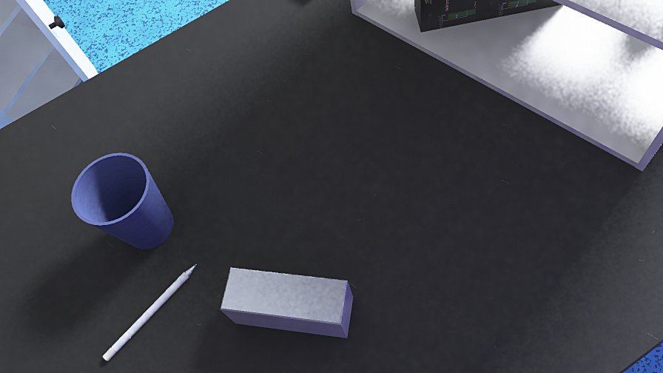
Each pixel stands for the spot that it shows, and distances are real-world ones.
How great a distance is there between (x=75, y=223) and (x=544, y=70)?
1.885ft

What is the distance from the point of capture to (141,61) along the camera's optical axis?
2.554ft

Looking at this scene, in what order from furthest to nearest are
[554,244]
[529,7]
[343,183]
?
[529,7] > [343,183] > [554,244]

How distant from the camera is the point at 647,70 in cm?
65.5

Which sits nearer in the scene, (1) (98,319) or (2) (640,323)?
(2) (640,323)

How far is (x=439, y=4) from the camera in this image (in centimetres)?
68.7

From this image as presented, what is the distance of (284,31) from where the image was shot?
2.521ft

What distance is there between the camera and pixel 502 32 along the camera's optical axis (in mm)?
708

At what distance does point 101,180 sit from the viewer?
610 millimetres

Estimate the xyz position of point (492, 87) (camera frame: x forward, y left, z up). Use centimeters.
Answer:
(68.0, -18.9, 11.6)

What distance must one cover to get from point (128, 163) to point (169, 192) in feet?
0.27

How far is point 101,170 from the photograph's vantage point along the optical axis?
60.4 centimetres

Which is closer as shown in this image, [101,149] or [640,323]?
[640,323]

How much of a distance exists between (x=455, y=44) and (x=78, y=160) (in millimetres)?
485

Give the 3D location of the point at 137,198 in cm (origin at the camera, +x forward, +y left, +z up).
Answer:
(65.6, 22.0, -1.4)

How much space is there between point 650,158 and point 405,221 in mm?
255

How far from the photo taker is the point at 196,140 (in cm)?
70.6
